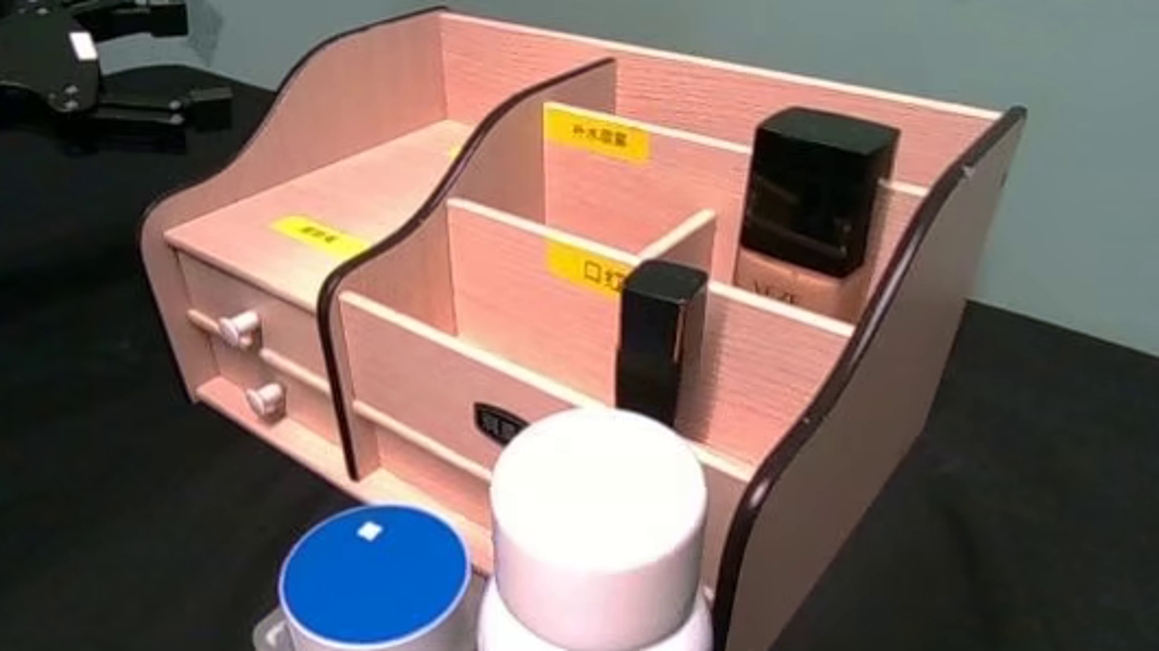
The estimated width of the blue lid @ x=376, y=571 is 5 cm.
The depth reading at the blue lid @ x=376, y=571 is 24 cm.
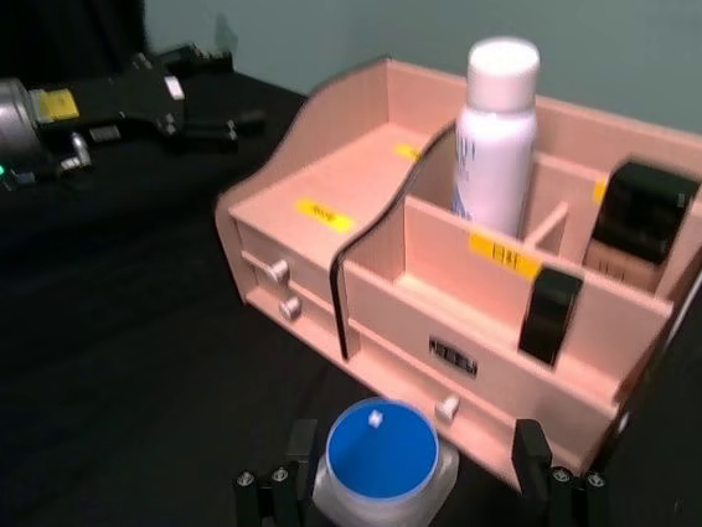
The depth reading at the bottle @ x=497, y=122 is 25 cm.
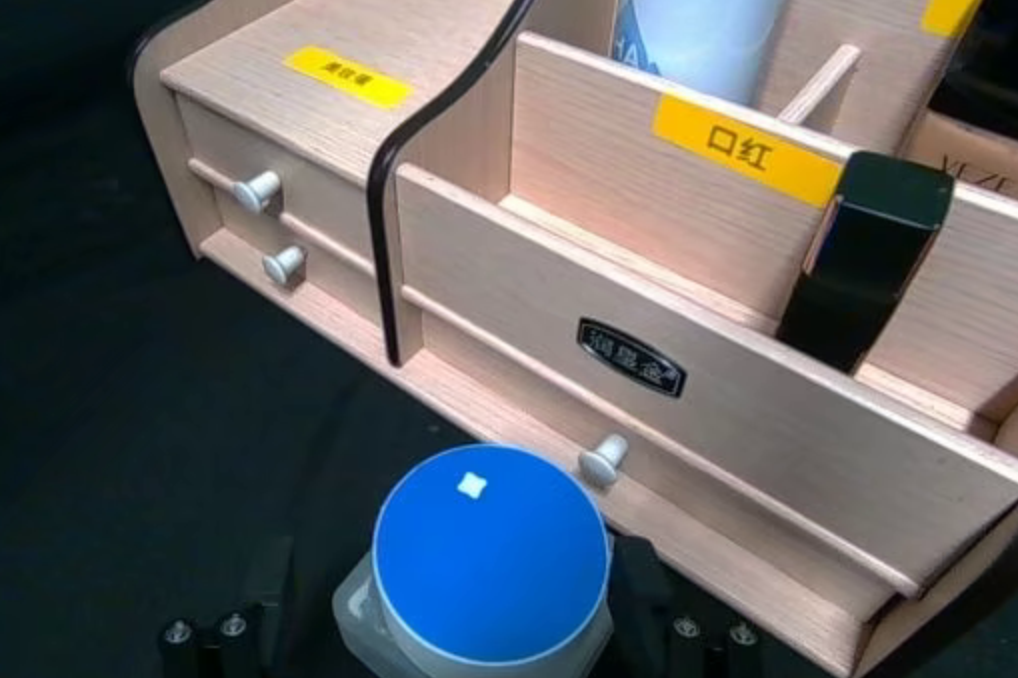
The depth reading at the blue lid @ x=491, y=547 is 18 cm.
